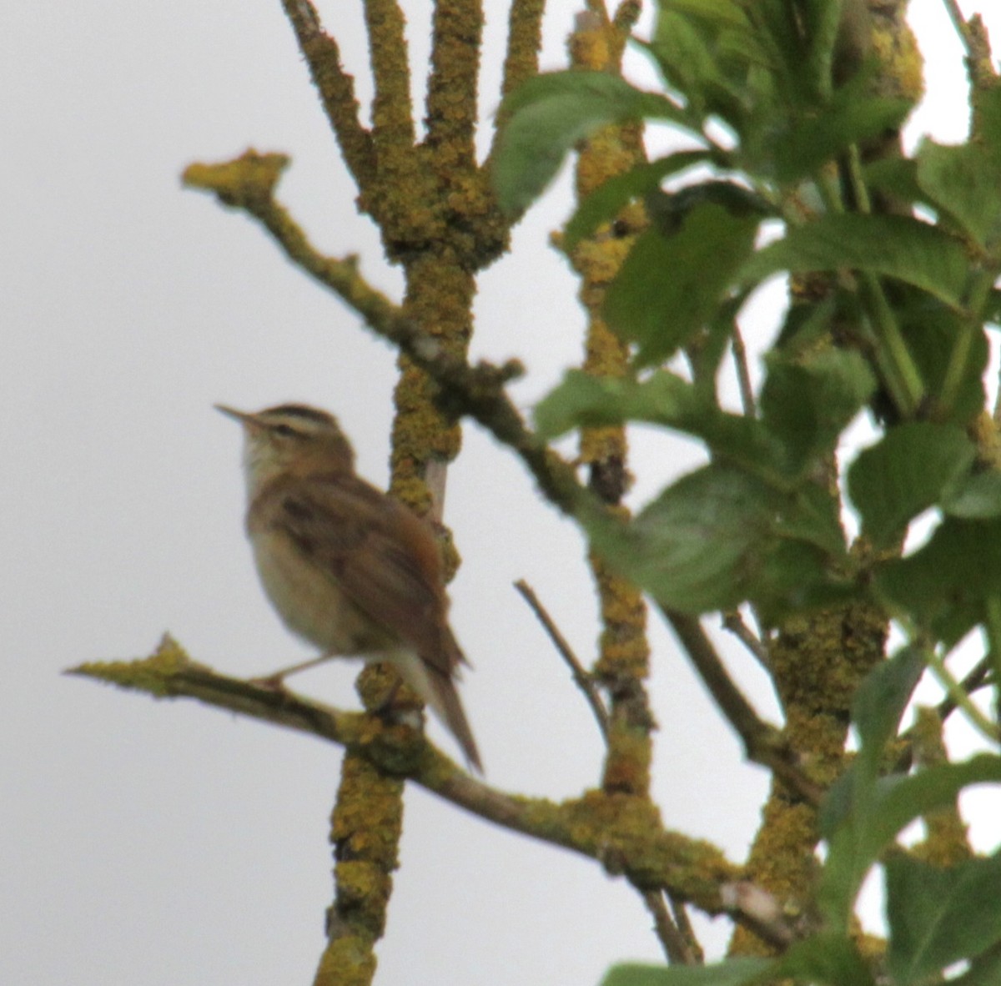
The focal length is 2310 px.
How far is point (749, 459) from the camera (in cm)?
54.3
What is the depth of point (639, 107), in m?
0.564
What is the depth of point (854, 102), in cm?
54.4
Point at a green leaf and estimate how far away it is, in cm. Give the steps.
Location: (862, 780)
Edge pixels: (827, 916), (901, 650)
Apparent size = √((901 − 827)² + (916 − 650)²) = 276 px
Real size ≈ 6.5 cm
Depth = focal length × real size / apparent size = 2310 × 6.5 / 276 = 54.4 cm
